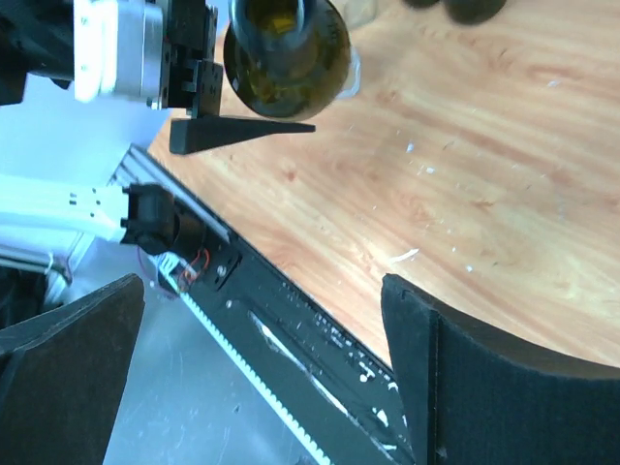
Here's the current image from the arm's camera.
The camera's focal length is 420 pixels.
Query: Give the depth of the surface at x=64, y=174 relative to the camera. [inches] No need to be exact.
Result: 30
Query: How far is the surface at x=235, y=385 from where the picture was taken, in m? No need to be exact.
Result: 0.56
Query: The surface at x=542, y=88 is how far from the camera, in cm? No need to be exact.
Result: 47
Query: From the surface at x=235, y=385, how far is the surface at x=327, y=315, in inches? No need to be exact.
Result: 6
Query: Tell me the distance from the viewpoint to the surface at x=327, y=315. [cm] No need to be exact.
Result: 52
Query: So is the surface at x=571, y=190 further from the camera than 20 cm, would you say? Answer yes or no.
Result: yes
